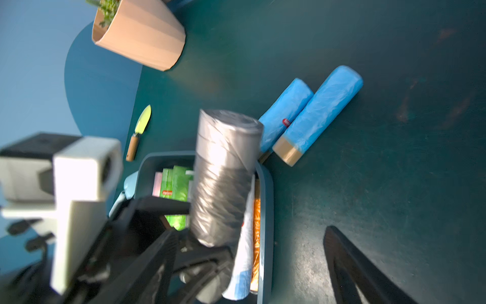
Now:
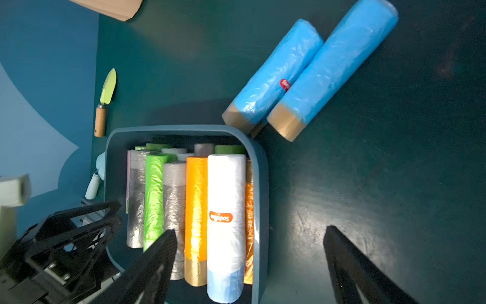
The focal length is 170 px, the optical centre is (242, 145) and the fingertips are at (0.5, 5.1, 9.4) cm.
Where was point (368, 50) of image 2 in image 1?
[344, 100]
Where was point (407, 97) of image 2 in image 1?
[377, 134]
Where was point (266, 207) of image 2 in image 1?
[272, 222]
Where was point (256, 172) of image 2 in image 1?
[263, 190]
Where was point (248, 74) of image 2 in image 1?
[258, 114]
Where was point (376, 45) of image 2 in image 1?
[350, 98]
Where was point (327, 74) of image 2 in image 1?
[316, 116]
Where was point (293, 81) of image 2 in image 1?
[292, 121]
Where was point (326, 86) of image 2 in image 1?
[316, 125]
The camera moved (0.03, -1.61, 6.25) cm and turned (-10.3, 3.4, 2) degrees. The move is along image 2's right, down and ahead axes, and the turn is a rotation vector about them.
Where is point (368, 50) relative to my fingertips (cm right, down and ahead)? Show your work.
In image 1: (344, 100)
Lens distortion: small
Corrected for the turn = (344, 100) rotated by (10.3, -3.4, -2) degrees = (335, 64)
Disparity in x = 335 - 368 = -33 px
Pixels from centre = 335 - 242 = 93 px
Depth = (focal length * move right - pixels from centre * move ahead) / disparity = (170 * 0.03 - 93 * 6.25) / (-33) = (5.1 - 581.25) / (-33) = -576.15 / (-33) = 17.5 cm
Right of the camera: about 13.0 cm
Down from the camera: about -9.1 cm
Offset = (right, down, depth) - fingertips = (13.0, -9.1, 17.5) - (0.5, 5.1, 9.4) = (12.5, -14.2, 8.1) cm
If I closed now, would that point be between the fingertips? no
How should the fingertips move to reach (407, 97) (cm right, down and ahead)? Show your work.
In image 1: (377, 134)
Lens distortion: small
Corrected for the turn = (377, 134) rotated by (10.3, -3.4, -2) degrees = (364, 99)
Disparity in x = 364 - 407 = -43 px
Pixels from centre = 364 - 242 = 122 px
Depth = (focal length * move right - pixels from centre * move ahead) / disparity = (170 * 0.03 - 122 * 6.25) / (-43) = (5.1 - 762.5) / (-43) = -757.4 / (-43) = 17.6 cm
Right of the camera: about 17.1 cm
Down from the camera: about -4.6 cm
Offset = (right, down, depth) - fingertips = (17.1, -4.6, 17.6) - (0.5, 5.1, 9.4) = (16.6, -9.7, 8.2) cm
If I closed now, would that point be between the fingertips? no
